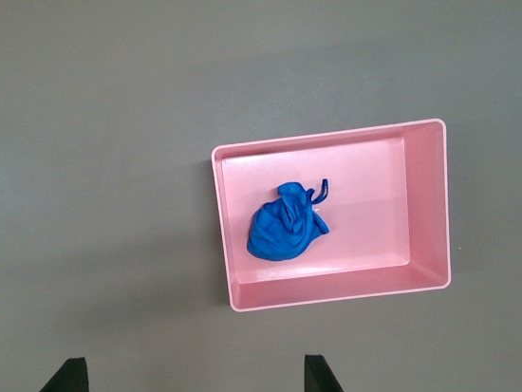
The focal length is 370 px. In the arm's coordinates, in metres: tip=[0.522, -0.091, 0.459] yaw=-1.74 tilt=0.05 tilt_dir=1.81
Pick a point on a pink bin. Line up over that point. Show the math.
Pink bin: at (224, 236)
Spot straight below the gripper: (222, 235)
Gap right in the picture: about 0.004 m
Gap up in the picture: about -0.003 m
Picture right, in the arm's axes = (cos(yaw), sin(yaw)) = (cos(-1.74), sin(-1.74)) = (-0.168, -0.986)
Picture up, in the arm's axes = (-sin(yaw), cos(yaw)) = (0.986, -0.168)
Move = gap right * picture right + gap up * picture up = 0.004 * (-0.168, -0.986) + (-0.003) * (0.986, -0.168) = (-0.004, -0.003) m
Goal = tip + move = (0.522, -0.091) + (-0.004, -0.003) = (0.518, -0.094) m
Length of the move = sqrt((-0.004)^2 + (-0.003)^2) = 0.005 m
Lined up before moving (within 0.02 m)? 0.005 < 0.02, so yes
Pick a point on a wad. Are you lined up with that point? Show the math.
Wad: at (285, 224)
Spot straight below the gripper: (222, 235)
Gap right in the picture: about 0.098 m
Gap up in the picture: about 0.009 m
Picture right, in the arm's axes = (cos(yaw), sin(yaw)) = (cos(-1.74), sin(-1.74)) = (-0.168, -0.986)
Picture up, in the arm's axes = (-sin(yaw), cos(yaw)) = (0.986, -0.168)
Move = gap right * picture right + gap up * picture up = 0.098 * (-0.168, -0.986) + 0.009 * (0.986, -0.168) = (-0.008, -0.098) m
Goal = tip + move = (0.522, -0.091) + (-0.008, -0.098) = (0.514, -0.189) m
Length of the move = sqrt((-0.008)^2 + (-0.098)^2) = 0.098 m
Lined up (within 0.02 m)? 0.098 >= 0.02, so no
